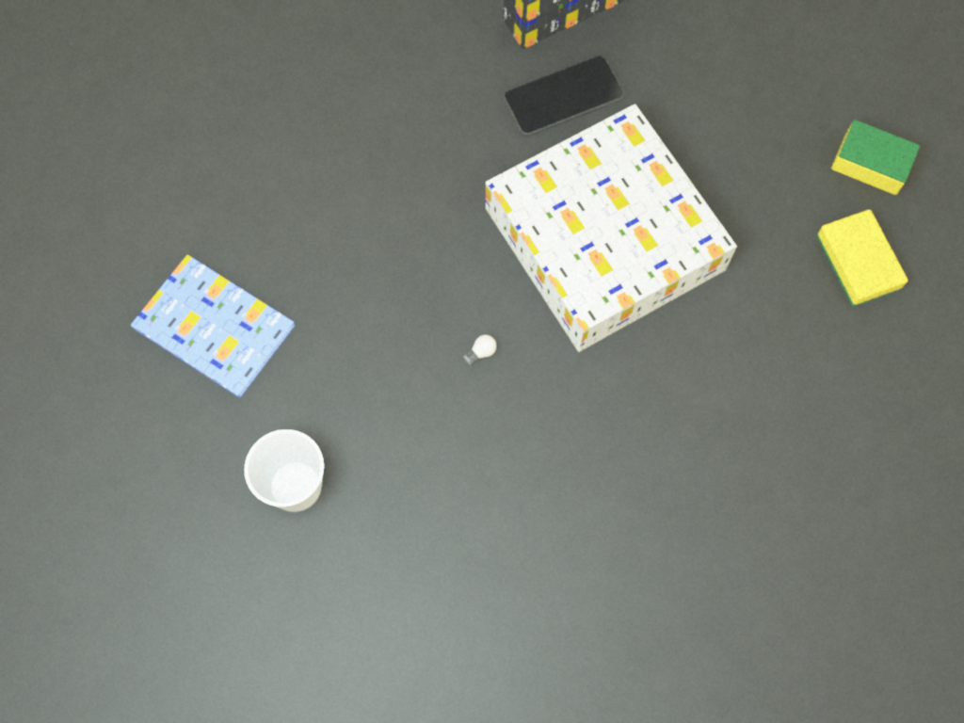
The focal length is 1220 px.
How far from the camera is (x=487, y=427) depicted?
1.531 meters

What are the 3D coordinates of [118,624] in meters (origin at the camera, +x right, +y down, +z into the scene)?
(-0.432, 0.313, 1.450)

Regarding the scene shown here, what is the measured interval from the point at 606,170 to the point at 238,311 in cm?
50.6

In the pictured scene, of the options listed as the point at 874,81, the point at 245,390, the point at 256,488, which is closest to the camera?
the point at 256,488

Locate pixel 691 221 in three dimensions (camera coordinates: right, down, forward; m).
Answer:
(0.265, -0.177, 1.542)

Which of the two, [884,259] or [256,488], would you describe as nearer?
[256,488]

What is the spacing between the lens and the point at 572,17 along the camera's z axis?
67.21 inches

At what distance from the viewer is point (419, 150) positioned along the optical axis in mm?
1661

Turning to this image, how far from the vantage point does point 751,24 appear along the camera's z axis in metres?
1.729

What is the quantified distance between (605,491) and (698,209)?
0.377m

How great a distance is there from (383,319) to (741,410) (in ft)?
1.545

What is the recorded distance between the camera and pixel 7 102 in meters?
1.684

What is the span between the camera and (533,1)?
1.619 m

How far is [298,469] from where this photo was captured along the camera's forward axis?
1.509m

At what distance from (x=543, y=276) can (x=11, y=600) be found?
754 millimetres

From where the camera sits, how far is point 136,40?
67.63 inches

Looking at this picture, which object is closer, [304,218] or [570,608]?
[570,608]
